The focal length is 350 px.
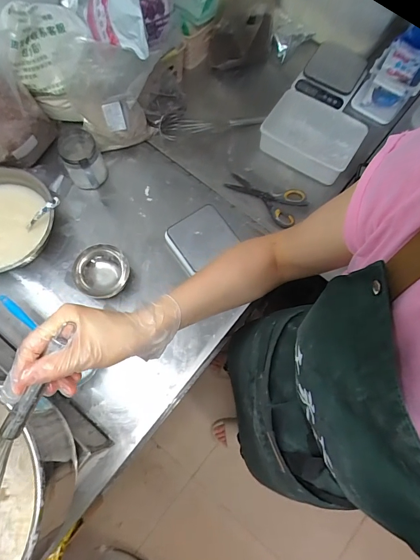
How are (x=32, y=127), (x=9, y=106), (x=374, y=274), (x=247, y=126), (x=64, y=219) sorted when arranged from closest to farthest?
(x=374, y=274) < (x=9, y=106) < (x=32, y=127) < (x=64, y=219) < (x=247, y=126)

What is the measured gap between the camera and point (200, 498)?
1.33m

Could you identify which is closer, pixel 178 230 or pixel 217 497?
pixel 178 230

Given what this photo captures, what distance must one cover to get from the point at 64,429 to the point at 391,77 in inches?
39.67

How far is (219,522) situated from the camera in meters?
1.32

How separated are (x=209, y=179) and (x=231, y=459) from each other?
1061 millimetres

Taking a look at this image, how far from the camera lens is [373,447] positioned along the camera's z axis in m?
0.29

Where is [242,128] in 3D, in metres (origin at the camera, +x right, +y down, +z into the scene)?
(0.082, -0.382, 0.888)

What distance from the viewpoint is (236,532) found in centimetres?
131.1

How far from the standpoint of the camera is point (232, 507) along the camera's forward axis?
1329 millimetres

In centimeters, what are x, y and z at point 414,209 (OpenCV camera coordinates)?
(15.2, -5.2, 26.2)

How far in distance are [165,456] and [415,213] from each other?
1391 millimetres

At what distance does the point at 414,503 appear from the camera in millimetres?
268

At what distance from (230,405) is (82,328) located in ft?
4.09

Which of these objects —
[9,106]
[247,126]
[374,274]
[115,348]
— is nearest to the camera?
[374,274]

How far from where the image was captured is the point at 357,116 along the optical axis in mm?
883

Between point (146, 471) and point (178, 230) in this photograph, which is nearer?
point (178, 230)

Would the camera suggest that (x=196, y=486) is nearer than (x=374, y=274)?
No

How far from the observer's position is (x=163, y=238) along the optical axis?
79.2 cm

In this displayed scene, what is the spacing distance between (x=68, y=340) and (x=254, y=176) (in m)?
0.65

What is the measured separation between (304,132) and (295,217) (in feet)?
0.74

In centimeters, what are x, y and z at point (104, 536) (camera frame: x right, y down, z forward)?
(-38.2, 93.1, 128.3)

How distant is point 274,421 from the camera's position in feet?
1.82
